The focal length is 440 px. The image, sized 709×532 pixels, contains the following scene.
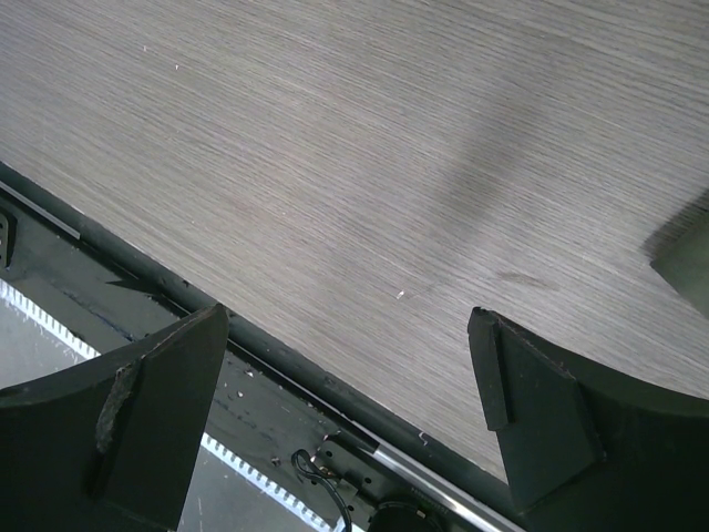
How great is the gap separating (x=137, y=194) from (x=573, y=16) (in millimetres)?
364

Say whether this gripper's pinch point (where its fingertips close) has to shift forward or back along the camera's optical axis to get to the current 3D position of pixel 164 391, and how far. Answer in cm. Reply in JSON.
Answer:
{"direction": "back", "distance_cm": 4.7}

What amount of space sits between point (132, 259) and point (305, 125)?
246mm

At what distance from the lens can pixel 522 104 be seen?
25.9cm

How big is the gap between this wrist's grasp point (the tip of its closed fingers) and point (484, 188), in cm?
17.1

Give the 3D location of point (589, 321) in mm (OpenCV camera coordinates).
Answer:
(151, 36, 278)

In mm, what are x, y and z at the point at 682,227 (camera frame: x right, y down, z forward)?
(186, -22, 245)

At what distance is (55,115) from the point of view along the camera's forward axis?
1.339 ft

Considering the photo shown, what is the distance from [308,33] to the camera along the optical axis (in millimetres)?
296

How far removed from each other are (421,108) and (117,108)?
10.69 inches

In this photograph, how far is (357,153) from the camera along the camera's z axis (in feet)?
1.006

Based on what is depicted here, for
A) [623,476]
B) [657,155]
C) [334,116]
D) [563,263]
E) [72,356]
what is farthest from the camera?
[72,356]

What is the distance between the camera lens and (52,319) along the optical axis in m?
0.492

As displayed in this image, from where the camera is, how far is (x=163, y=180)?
37.9cm

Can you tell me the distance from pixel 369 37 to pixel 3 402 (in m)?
0.283

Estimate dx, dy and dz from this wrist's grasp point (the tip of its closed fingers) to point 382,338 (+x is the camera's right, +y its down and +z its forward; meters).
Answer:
(0.024, 0.039, 0.190)

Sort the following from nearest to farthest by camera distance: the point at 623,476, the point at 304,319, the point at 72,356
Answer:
1. the point at 623,476
2. the point at 304,319
3. the point at 72,356

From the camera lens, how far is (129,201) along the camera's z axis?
0.402 meters

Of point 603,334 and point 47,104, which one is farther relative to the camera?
point 47,104

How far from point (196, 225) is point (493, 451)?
0.306 meters

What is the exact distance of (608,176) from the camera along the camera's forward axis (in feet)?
0.828

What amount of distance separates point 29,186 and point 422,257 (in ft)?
1.449

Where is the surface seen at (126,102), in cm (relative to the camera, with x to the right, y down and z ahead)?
(-19.8, -14.1, 37.2)

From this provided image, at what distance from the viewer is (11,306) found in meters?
0.518

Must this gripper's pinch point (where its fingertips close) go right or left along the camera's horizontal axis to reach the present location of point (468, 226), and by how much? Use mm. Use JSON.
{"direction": "right", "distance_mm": 78}

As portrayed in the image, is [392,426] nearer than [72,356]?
Yes

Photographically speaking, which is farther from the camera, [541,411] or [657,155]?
[657,155]
